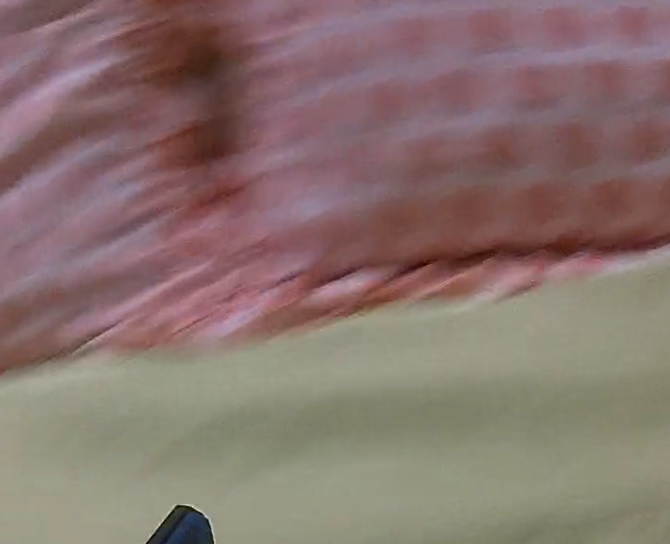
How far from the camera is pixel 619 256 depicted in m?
0.342

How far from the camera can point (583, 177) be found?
31.5 centimetres

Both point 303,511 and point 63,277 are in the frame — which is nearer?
point 303,511

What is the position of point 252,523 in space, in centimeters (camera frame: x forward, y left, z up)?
(23.8, 4.1, -11.0)

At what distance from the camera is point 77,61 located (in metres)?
0.383

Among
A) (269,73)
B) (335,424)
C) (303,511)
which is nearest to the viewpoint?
(303,511)

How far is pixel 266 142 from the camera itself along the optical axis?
1.235ft

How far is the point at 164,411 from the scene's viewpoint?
33.6 centimetres

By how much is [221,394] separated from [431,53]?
229 millimetres

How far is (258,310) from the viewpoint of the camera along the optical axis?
385 mm

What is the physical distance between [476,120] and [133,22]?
273 mm

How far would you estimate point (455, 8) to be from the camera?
294 millimetres

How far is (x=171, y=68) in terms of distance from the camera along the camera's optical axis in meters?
0.432

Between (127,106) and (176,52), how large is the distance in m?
0.064

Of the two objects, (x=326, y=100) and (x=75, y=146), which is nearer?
(x=326, y=100)

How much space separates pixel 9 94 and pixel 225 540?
14.61 inches

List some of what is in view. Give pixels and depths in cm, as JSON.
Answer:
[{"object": "polka-dot pillows", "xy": [454, 45], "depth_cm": 29.7}, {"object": "khaki pants", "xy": [454, 482], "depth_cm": 23.1}]

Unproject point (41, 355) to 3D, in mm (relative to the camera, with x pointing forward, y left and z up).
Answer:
(415, 239, -58)
